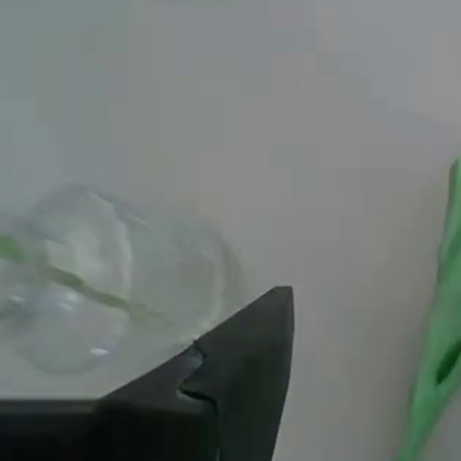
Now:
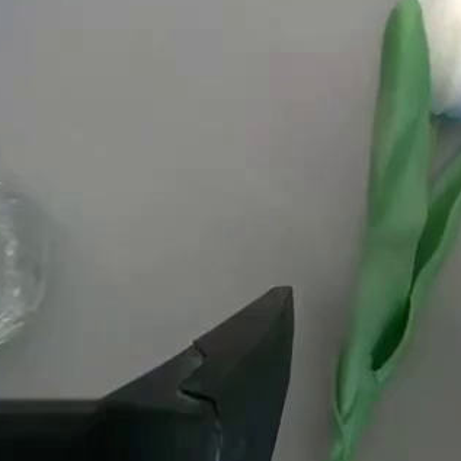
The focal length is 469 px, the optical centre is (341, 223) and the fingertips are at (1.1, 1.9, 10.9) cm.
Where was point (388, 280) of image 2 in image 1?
[451, 324]
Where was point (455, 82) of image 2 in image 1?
out of view
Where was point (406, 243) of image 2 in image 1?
out of view
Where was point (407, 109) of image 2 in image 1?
out of view
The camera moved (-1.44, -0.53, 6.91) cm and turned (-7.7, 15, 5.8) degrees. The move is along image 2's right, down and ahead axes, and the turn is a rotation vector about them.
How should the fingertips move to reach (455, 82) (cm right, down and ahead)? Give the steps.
In image 1: out of view, so can't triangulate
Depth by eye ≈ 10.6 cm
Right of the camera = (x − centre x) × depth ÷ focal length = (455 − 341) × 10.6 ÷ 469 = 2.6 cm
Down from the camera = (y − centre y) × depth ÷ focal length = (82 − 223) × 10.6 ÷ 469 = -3.2 cm
From the fingertips = (right, down, depth) − fingertips = (2.6, -3.2, 10.6) − (1.1, 1.9, 10.9) = (1.5, -5.1, -0.3) cm
If I closed now, would that point be between the fingertips? no
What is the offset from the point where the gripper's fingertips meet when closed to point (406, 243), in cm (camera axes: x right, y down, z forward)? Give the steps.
In image 1: out of view, so can't triangulate
Depth by eye ≈ 11.5 cm
Right of the camera = (x − centre x) × depth ÷ focal length = (406 − 341) × 11.5 ÷ 469 = 1.6 cm
Down from the camera = (y − centre y) × depth ÷ focal length = (243 − 223) × 11.5 ÷ 469 = 0.5 cm
From the fingertips = (right, down, depth) − fingertips = (1.6, 0.5, 11.5) − (1.1, 1.9, 10.9) = (0.5, -1.4, 0.6) cm
If I closed now, would that point be between the fingertips? maybe
